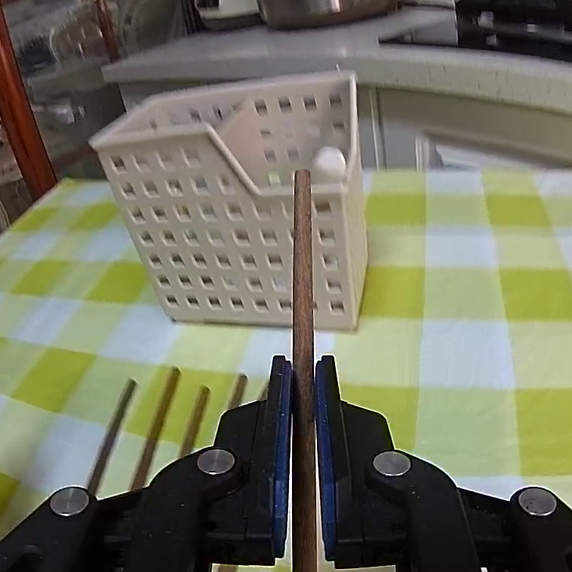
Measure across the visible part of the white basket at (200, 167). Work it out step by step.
Physical size ~ 16.2 cm
Edges: (221, 85), (237, 322)
Size in pixels = sqrt((237 - 221)**2 + (322 - 85)**2) = 238 px
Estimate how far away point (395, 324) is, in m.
0.301
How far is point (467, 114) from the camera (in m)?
0.531
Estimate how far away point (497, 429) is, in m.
0.223
